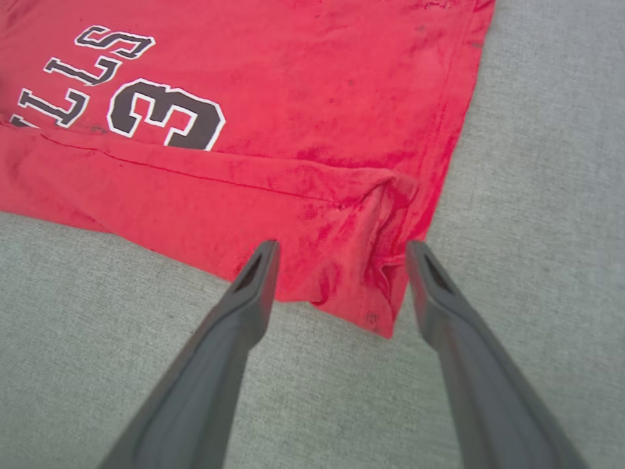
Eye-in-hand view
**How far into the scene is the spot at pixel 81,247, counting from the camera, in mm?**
Maybe 203 mm.

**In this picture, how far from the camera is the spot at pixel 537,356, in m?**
Approximately 0.151 m.

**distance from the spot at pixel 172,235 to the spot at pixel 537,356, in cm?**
Around 20.5 cm.

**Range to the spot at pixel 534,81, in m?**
That's 0.192 m.

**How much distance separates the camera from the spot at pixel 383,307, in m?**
Roughly 0.156 m from the viewpoint.

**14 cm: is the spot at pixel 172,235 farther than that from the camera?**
yes

